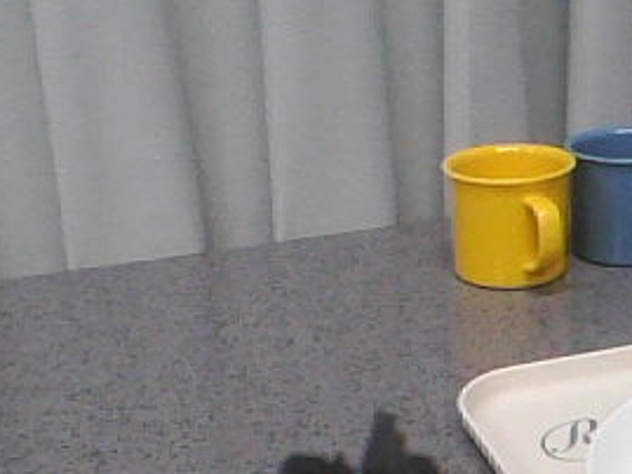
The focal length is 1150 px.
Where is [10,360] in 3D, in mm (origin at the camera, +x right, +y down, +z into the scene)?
(-165, 67, 629)

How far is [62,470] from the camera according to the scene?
1.673 feet

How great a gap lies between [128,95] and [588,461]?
40.4 centimetres

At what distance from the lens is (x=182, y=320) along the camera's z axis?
26.08 inches

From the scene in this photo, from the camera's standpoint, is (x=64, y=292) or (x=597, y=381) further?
(x=64, y=292)

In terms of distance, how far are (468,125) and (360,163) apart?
7.6 cm

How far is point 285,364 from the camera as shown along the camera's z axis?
0.592m

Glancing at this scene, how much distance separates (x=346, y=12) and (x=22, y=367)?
0.976ft

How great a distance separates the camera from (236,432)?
20.81 inches

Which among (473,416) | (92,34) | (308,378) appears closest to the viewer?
(473,416)

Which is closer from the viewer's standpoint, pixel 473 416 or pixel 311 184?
pixel 473 416

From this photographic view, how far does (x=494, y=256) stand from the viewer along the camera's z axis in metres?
0.656

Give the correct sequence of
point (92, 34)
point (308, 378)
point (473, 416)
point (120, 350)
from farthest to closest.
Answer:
1. point (92, 34)
2. point (120, 350)
3. point (308, 378)
4. point (473, 416)

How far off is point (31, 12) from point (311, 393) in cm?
30.5

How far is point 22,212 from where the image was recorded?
29.43 inches

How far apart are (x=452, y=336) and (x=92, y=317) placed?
214 millimetres

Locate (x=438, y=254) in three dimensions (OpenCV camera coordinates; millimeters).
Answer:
(78, 11, 731)

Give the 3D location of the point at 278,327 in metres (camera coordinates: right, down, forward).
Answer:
(-0.021, 0.050, 0.640)

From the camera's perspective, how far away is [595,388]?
532 millimetres

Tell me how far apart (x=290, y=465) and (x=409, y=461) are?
1.2 centimetres

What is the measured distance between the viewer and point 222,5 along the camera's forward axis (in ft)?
2.394

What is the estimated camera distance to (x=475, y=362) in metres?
0.576

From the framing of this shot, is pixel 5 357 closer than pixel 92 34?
Yes
